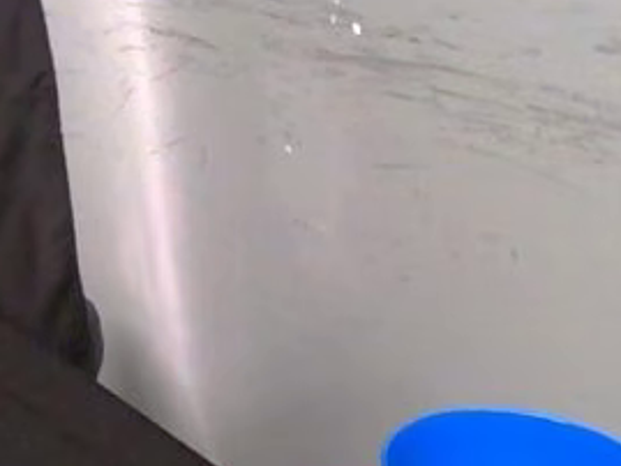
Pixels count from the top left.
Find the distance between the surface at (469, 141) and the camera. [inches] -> 26.0 in.
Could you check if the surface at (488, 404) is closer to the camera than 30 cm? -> No.
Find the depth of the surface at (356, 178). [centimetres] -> About 76.1 cm from the camera.
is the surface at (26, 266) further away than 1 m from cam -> No.
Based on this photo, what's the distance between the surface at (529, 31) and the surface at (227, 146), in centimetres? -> Around 36.5 cm.
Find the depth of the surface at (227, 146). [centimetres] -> It's about 89.0 cm away.
